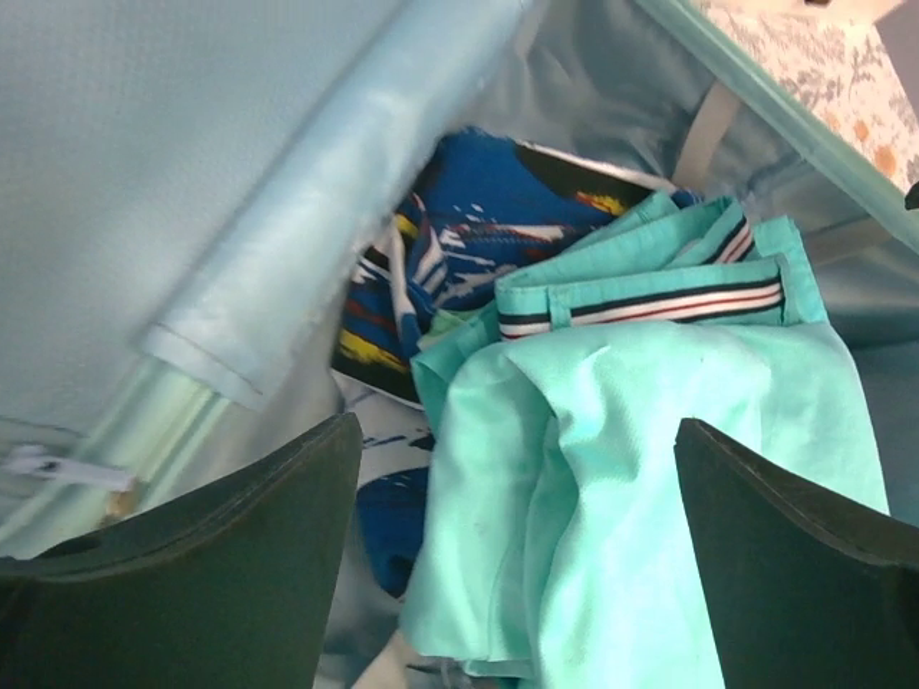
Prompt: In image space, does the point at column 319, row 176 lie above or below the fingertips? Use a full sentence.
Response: In the 2D image, the point at column 319, row 176 is above the fingertips.

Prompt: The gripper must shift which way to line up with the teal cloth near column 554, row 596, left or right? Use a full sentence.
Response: In this image, the teal cloth near column 554, row 596 sits on the gripper's right.

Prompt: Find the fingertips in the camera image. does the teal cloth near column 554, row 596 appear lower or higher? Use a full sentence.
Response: In the camera image, the teal cloth near column 554, row 596 appears lower than the fingertips.

